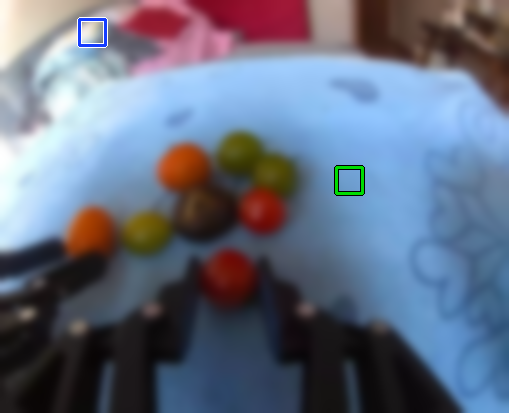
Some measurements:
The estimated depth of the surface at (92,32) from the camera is 902 mm.
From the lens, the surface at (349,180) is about 168 mm away.
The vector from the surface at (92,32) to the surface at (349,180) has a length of 1564 mm.
